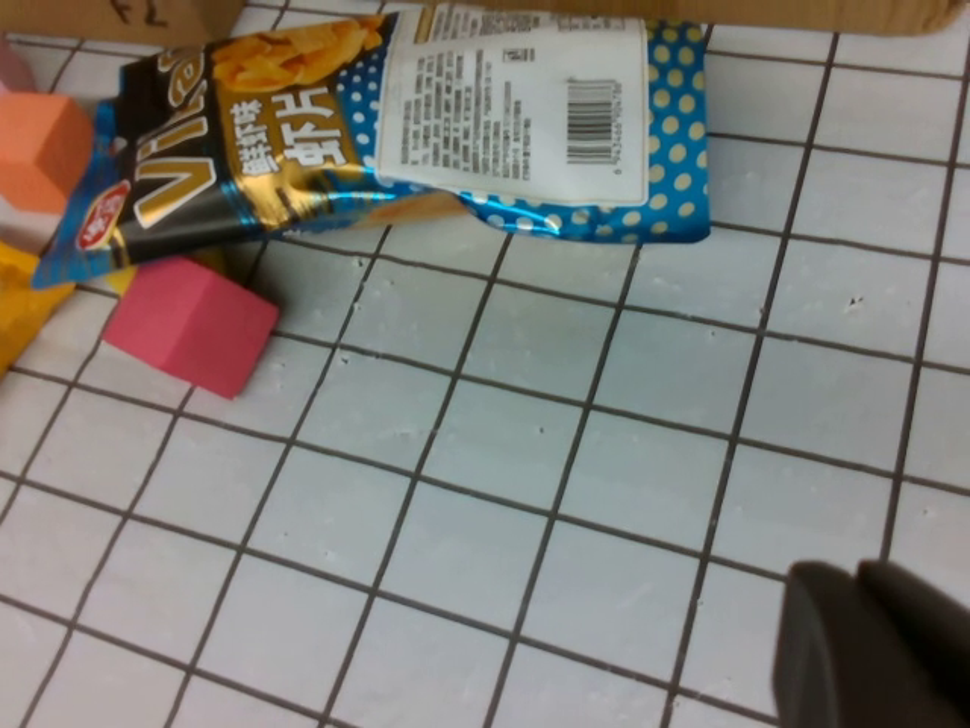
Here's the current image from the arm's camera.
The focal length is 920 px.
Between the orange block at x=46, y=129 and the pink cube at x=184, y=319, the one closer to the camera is the pink cube.
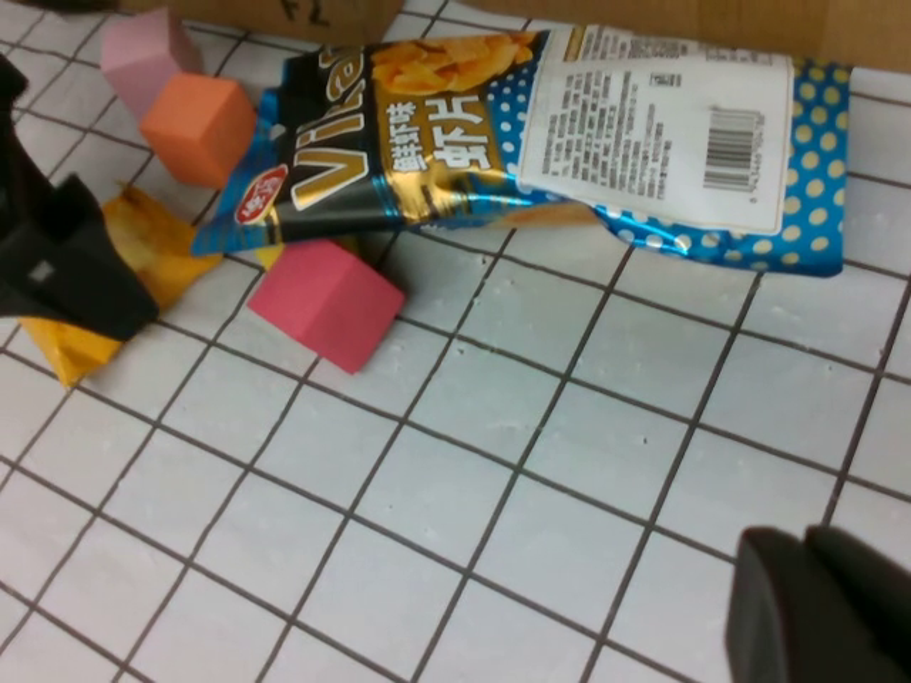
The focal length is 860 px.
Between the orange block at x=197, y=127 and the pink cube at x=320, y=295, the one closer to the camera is the pink cube.
